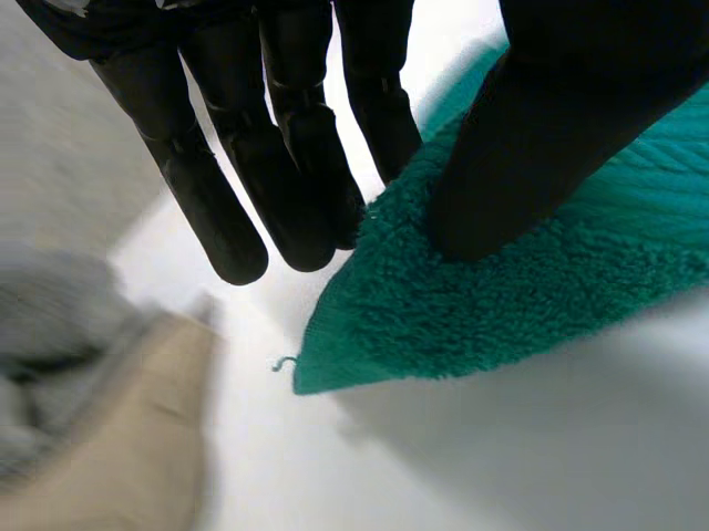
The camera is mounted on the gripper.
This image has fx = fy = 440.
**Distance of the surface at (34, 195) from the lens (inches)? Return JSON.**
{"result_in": 19.1}

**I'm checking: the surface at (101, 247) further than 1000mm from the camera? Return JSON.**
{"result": false}

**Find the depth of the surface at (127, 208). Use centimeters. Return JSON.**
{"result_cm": 53.8}

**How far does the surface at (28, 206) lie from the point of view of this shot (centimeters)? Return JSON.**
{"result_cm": 48.4}

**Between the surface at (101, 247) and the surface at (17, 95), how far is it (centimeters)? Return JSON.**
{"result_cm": 17.6}

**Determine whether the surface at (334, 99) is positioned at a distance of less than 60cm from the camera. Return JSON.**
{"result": true}

